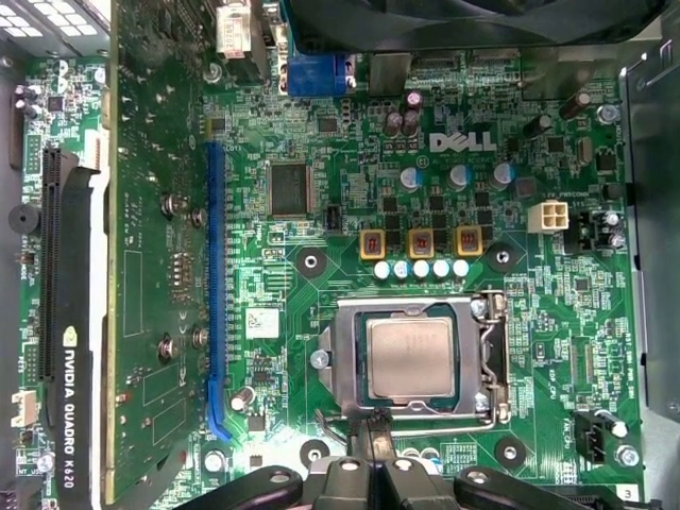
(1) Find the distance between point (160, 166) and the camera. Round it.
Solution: 5 inches
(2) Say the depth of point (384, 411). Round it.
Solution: 6 inches
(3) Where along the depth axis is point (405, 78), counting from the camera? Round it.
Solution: 6 inches
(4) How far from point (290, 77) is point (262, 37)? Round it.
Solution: 1 inch
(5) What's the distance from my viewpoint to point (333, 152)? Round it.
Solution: 7 inches
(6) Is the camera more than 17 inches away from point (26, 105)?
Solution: no
